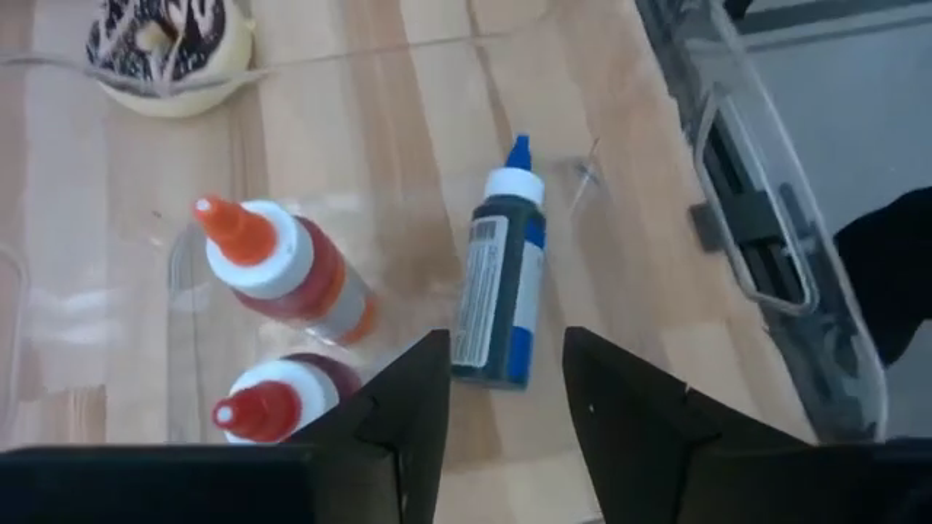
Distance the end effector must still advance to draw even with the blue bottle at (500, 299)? 7.9 centimetres.
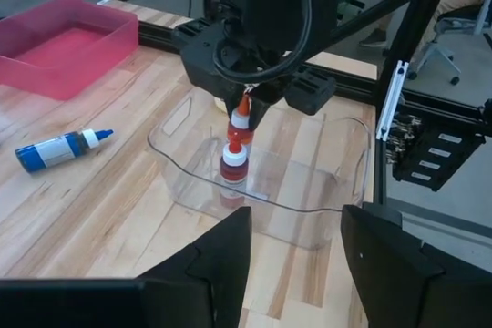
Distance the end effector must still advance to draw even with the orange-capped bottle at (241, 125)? 26.0 centimetres.
